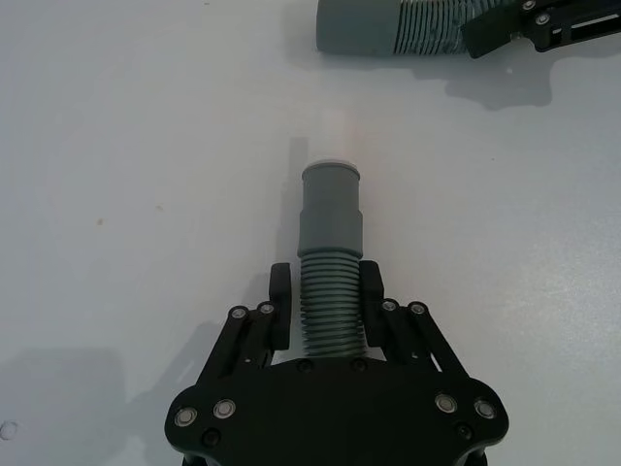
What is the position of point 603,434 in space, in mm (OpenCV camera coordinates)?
(113, 77, 146)

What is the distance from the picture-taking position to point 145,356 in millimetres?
136

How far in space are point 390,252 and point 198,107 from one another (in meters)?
0.106

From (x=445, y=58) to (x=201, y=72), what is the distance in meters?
0.124

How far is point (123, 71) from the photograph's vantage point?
0.558 ft

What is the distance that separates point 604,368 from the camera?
0.155 m

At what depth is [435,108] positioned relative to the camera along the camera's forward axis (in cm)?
18.7

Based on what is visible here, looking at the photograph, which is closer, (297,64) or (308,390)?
(308,390)

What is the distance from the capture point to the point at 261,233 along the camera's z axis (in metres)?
0.156

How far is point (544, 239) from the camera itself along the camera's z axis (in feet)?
0.565

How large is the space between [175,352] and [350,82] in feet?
0.473

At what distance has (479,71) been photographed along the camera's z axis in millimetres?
198

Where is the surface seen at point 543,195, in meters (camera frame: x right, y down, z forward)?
(0.111, -0.018, 0.179)

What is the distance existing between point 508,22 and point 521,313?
0.126 metres

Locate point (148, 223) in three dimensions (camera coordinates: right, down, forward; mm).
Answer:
(-64, -4, 151)

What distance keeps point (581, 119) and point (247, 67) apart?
0.175 meters

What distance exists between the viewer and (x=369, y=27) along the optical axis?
0.177 metres

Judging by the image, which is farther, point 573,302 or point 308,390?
point 573,302

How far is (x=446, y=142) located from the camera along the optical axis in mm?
182

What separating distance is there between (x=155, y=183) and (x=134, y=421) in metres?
0.089
